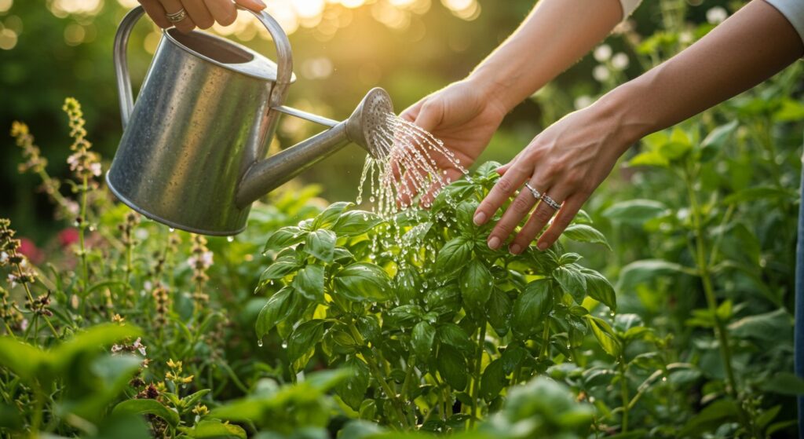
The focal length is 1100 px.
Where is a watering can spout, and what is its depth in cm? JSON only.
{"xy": [319, 145], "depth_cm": 107.5}
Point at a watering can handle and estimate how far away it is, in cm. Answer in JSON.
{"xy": [124, 64], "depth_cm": 117.3}
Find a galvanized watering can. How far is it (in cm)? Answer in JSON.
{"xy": [217, 129], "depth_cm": 107.5}
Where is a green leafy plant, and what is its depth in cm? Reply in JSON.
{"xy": [429, 307], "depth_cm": 94.7}
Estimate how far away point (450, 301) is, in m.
0.950
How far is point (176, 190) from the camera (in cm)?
108.5
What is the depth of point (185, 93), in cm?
107.1
